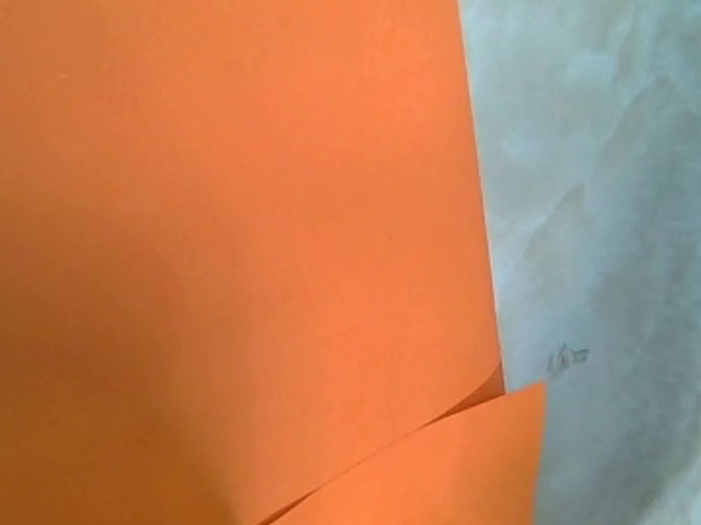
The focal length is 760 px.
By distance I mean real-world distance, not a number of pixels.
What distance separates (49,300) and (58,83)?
19 millimetres

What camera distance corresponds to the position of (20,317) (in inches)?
2.56

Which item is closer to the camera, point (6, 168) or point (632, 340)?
point (6, 168)

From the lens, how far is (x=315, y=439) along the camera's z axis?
96mm

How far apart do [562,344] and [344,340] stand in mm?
59

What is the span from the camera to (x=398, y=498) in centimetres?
11.1

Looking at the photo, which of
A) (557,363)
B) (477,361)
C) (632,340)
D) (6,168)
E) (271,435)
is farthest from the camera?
(632,340)

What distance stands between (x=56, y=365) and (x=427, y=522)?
7.0 cm

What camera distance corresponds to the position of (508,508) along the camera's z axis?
0.447 ft

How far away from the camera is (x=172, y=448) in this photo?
3.14 inches

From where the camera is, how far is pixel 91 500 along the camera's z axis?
7.3 centimetres

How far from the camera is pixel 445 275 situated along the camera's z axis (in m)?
0.111

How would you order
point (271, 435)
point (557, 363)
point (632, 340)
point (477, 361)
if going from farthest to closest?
point (632, 340) → point (557, 363) → point (477, 361) → point (271, 435)

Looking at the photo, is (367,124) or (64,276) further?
(367,124)

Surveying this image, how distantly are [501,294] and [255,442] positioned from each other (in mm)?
52

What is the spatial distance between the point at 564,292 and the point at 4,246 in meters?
0.101

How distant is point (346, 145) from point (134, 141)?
0.029 metres

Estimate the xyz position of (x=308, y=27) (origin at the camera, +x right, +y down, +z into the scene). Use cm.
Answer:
(-0.5, -2.5, 8.5)

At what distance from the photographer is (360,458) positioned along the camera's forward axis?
0.103m

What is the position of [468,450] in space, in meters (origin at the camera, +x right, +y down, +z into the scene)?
(0.018, 0.030, 0.123)

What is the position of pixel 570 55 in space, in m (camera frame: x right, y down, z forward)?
(0.034, -0.032, 0.127)

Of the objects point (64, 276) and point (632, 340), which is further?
point (632, 340)

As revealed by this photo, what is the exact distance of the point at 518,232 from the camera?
0.409ft
